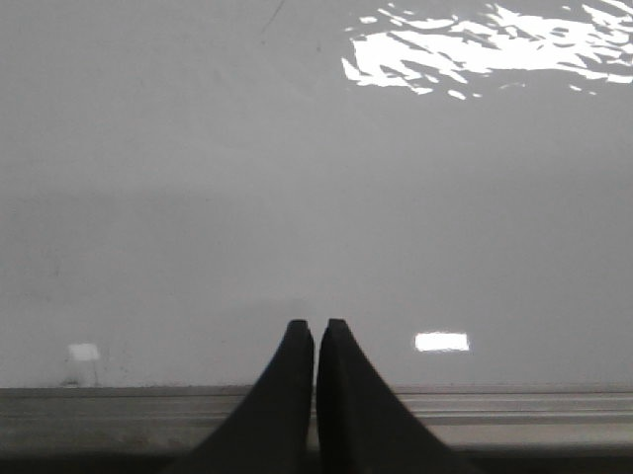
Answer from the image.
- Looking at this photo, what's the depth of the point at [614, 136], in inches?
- approximately 6.3 inches
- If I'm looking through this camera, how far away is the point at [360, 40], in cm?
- approximately 17.1 centimeters
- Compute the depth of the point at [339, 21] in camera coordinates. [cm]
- approximately 17.1 centimeters
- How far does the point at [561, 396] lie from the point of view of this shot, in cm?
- approximately 15.2 centimeters
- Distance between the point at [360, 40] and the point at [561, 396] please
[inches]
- approximately 5.2 inches
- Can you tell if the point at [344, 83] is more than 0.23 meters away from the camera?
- no
